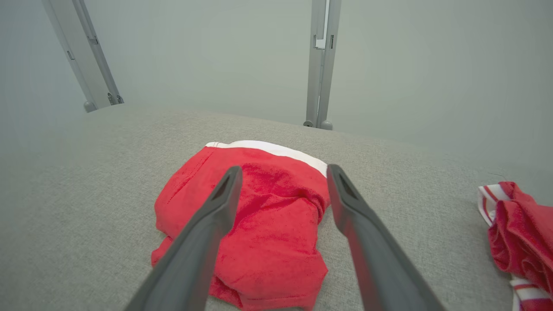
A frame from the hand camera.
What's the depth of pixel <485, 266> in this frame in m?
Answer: About 0.181 m
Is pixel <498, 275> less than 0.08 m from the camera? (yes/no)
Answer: No
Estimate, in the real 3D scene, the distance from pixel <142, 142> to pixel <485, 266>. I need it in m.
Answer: About 0.471 m
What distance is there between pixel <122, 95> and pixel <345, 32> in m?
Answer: About 1.086 m
